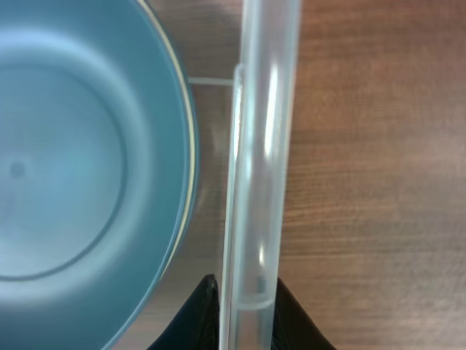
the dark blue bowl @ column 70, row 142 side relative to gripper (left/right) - left
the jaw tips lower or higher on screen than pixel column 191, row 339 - higher
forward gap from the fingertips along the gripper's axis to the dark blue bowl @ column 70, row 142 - 4.2 inches
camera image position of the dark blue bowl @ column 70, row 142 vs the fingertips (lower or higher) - higher
